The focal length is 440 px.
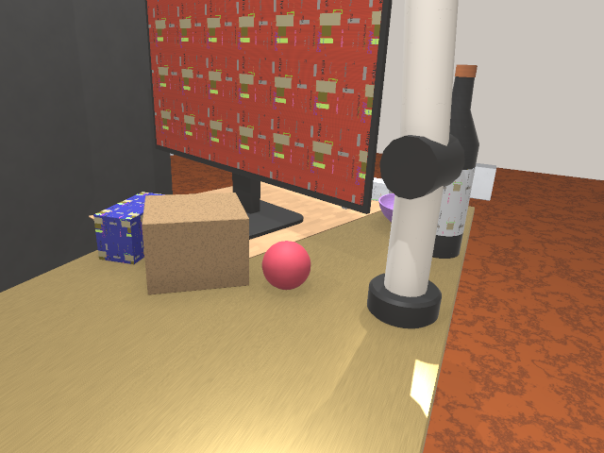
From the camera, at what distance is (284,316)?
54.7 centimetres

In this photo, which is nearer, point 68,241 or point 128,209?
point 128,209

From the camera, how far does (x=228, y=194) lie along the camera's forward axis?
673 millimetres

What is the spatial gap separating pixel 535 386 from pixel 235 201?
4.636 ft

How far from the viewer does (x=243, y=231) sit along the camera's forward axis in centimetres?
58.3

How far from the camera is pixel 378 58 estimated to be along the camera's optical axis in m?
0.59

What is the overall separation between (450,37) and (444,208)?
1.029 ft

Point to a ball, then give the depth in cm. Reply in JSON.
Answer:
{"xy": [286, 265], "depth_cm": 57.4}

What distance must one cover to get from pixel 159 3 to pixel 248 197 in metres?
0.44

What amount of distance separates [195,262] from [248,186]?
0.981 feet

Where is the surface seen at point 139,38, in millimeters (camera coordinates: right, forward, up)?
(-417, 1139, 482)

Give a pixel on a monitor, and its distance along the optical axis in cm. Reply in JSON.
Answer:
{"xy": [272, 95], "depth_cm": 73.7}

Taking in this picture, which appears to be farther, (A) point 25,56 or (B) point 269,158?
(A) point 25,56

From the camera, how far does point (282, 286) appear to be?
586mm

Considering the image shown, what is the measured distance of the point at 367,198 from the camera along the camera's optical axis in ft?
2.14

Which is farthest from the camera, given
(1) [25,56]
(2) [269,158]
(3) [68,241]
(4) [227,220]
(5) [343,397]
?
(3) [68,241]

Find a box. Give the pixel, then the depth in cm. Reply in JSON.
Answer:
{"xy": [195, 243], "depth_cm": 57.0}

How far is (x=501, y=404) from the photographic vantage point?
1.46 metres

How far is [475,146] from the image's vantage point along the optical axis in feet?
2.22

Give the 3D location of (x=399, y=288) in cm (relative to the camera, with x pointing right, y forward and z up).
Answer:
(11.8, 53.6, -7.5)
